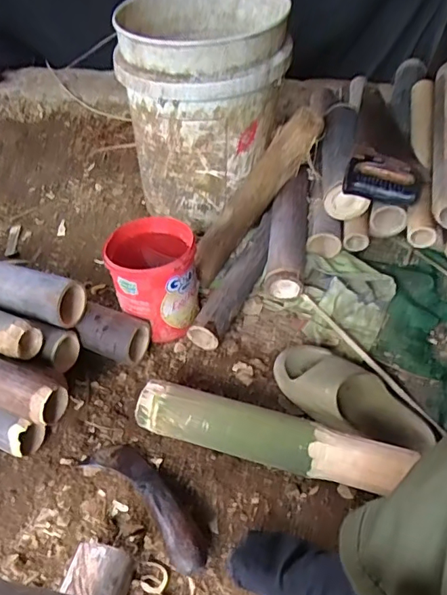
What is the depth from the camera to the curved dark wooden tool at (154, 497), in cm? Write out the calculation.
Edge pixels: (98, 449), (205, 566)
True size parallel to the image plane: about 20.3 cm
Size in the image = sqrt((205 - 98)^2 + (566 - 449)^2) = 159 px
Focal length: about 510 px
Depth = focal length * true size / size in the image = 510 * 20.3 / 159 = 65.1 cm
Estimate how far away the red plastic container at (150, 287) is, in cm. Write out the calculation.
Edge pixels: (154, 216), (154, 343)
True size parallel to the image plane: about 21.0 cm
Size in the image = 343 - 216 = 127 px
Depth = focal length * true size / size in the image = 510 * 21.0 / 127 = 84.3 cm
